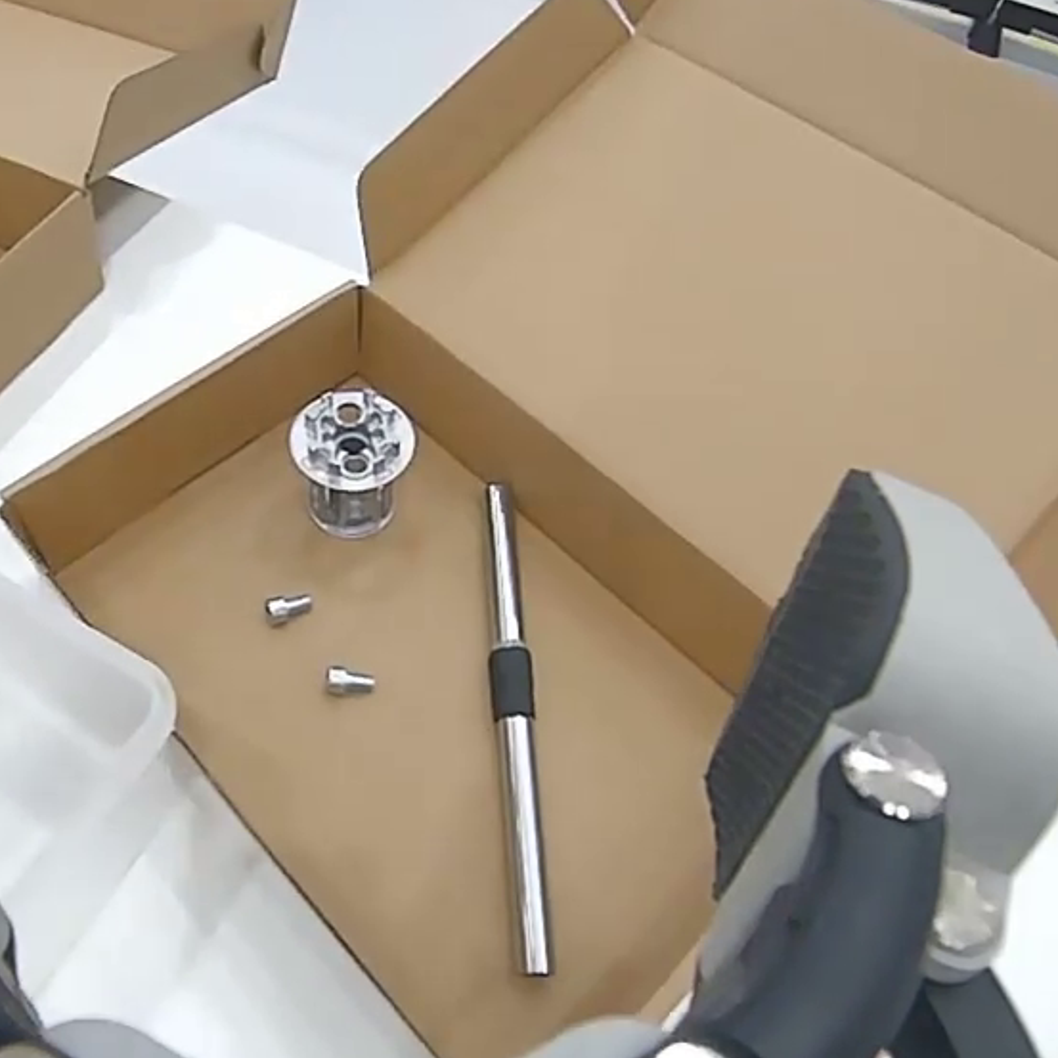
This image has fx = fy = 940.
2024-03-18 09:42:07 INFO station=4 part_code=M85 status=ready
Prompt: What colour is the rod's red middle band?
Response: Black

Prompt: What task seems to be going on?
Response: Packing or unpacking parts

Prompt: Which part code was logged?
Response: Part code M85

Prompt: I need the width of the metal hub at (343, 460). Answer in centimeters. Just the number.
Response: 5.3

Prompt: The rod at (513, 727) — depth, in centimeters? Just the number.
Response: 39.1

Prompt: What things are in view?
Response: Two open cardboard boxes, a shiny rod, a round spool-like part, two small screws, a whitish plastic tray and part of a gripper.

